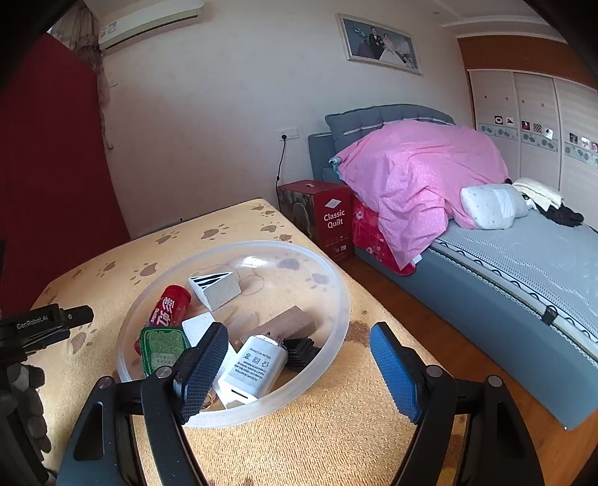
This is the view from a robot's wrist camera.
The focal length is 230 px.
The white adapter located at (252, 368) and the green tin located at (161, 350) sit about 0.081 meters from each other.
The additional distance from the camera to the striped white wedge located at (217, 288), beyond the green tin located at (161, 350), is 0.081 meters.
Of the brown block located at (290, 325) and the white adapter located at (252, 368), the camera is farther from the brown block.
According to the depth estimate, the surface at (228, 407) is 0.126 meters from the camera.
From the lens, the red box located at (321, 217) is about 1.358 meters away.
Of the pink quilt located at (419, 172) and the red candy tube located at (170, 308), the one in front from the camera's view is the red candy tube.
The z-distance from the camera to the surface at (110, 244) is 1.023 meters.
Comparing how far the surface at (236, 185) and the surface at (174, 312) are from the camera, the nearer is the surface at (174, 312).
